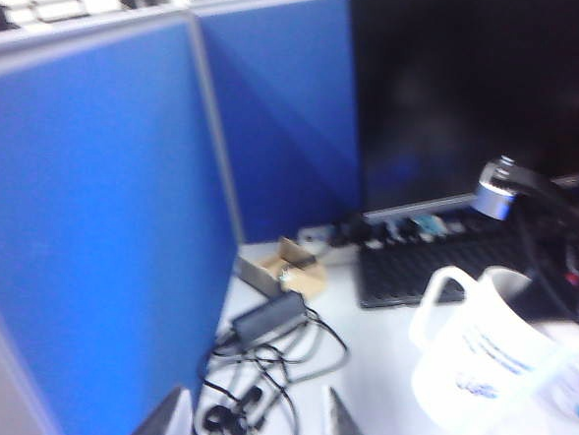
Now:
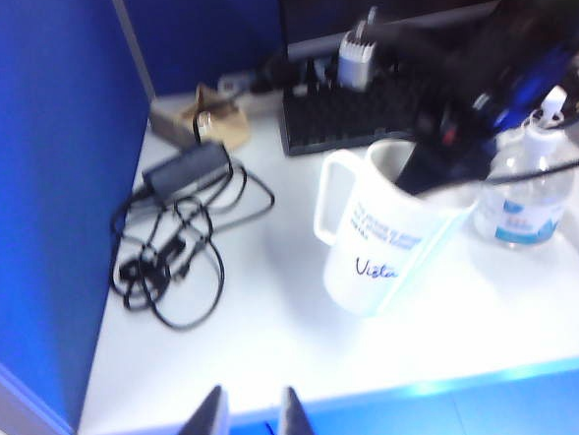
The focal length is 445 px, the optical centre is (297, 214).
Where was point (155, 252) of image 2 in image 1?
[235, 400]
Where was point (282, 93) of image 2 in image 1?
[359, 249]
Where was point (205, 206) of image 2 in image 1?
[282, 354]
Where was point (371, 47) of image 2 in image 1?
moved
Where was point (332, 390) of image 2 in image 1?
out of view
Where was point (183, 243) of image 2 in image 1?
[260, 393]
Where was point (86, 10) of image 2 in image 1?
[200, 182]
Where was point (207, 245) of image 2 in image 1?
[283, 397]
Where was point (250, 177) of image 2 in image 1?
[324, 327]
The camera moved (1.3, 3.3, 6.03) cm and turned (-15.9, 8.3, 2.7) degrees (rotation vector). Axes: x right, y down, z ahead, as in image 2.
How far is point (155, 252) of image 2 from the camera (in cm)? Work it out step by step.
Match in image 1: (235, 400)
Lens distortion: small
Without the rotation = (235, 400) rotated by (15.9, -8.3, -2.7) degrees = (180, 274)
Parallax in x = 180 - 155 = 25 px
Pixels from centre = 180 - 297 = -117 px
Depth = (focal length · move right - pixels from centre · move ahead) / parallax = (445 · 1.3 - (-117) · 6.03) / 25 = (578.5 - (-705.51)) / 25 = 1284.01 / 25 = 51.4 cm
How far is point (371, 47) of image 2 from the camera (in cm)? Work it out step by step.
Match in image 1: it moved, so can't triangulate
Depth ≈ 28.2 cm
